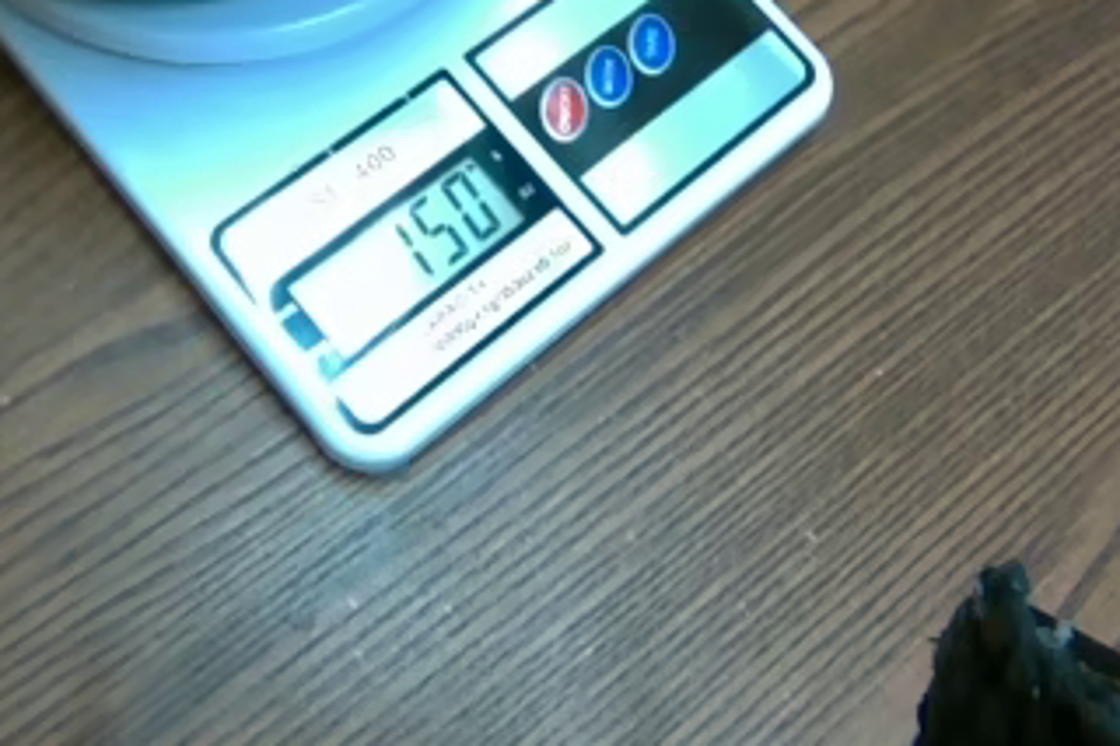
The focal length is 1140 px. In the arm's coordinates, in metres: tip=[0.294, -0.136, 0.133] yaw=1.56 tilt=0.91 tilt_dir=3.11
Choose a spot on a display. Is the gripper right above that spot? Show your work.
Display: pixel (463, 225)
Going straight down, the gripper lands at: (388, 733)
Offset right in the image: about 0.014 m
Offset up in the image: about 0.102 m
Image right, in the arm's axes = (cos(yaw), sin(yaw)) = (cos(1.56), sin(1.56)) = (0.011, 1.000)
Image up, in the arm's axes = (-sin(yaw), cos(yaw)) = (-1.000, 0.011)
Move = offset right * image right + offset up * image up = 0.014 * (0.011, 1.000) + 0.102 * (-1.000, 0.011) = (-0.102, 0.015) m
Target = tip + move = (0.294, -0.136) + (-0.102, 0.015) = (0.192, -0.121) m
Distance to move = sqrt((-0.102)^2 + 0.015^2) = 0.103 m
Lined up (within 0.02 m)? 0.103 >= 0.02, so no
